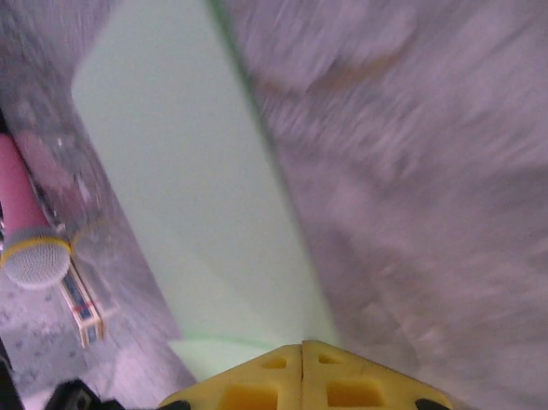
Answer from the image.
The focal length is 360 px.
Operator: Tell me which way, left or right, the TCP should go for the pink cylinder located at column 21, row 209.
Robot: Left
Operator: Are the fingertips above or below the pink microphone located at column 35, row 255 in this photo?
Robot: Below
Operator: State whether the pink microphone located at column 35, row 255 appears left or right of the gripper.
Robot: Left
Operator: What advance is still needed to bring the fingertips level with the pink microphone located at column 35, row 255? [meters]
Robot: Roughly 0.199 m
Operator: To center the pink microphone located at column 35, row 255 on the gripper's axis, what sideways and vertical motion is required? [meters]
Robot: Left: 0.226 m, then down: 0.084 m
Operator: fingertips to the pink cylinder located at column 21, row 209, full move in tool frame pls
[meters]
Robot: Left: 0.257 m, then down: 0.058 m, then forward: 0.238 m
